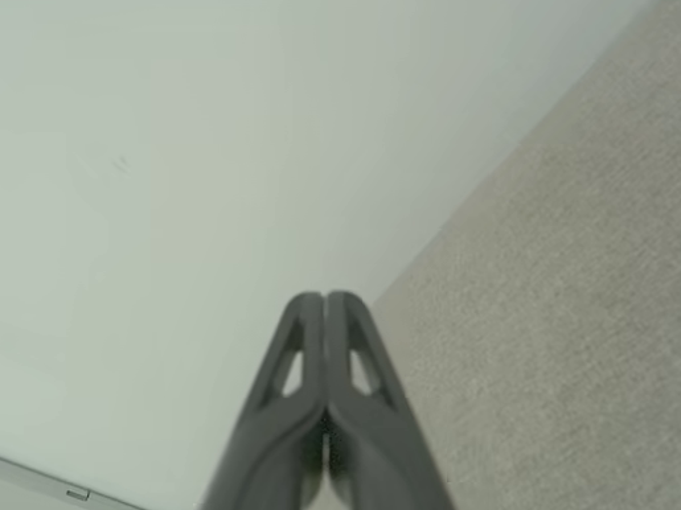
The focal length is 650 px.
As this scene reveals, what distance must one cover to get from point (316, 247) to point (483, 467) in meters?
0.475

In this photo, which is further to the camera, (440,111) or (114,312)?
(114,312)

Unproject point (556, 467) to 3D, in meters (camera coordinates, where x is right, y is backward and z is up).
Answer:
(0.084, -0.251, -0.083)

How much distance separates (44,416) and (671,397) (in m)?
0.936

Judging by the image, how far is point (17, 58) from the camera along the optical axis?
2.068ft

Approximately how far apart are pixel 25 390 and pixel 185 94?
1.781 ft

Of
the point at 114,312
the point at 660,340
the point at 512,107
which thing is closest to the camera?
the point at 660,340

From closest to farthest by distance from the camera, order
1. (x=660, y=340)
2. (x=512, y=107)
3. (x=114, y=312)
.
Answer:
(x=660, y=340)
(x=512, y=107)
(x=114, y=312)

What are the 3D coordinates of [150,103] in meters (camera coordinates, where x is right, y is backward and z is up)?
(-0.194, -0.652, 0.155)

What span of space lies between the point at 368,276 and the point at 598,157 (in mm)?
445

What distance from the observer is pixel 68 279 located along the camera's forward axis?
78.9 centimetres

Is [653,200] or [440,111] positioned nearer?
[653,200]

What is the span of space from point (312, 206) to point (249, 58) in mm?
172

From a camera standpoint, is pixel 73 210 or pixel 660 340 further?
pixel 73 210

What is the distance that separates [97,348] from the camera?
0.856 m

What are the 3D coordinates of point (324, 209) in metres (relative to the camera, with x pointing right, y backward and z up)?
(-0.018, -0.712, 0.051)

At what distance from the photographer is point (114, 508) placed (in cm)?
104.5

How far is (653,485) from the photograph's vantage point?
0.692ft

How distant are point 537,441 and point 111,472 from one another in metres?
0.927

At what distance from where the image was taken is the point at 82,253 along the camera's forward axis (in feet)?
2.504

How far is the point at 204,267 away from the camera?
76.7 centimetres

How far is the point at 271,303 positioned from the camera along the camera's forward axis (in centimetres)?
79.0

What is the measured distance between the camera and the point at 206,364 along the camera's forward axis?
86.5 centimetres
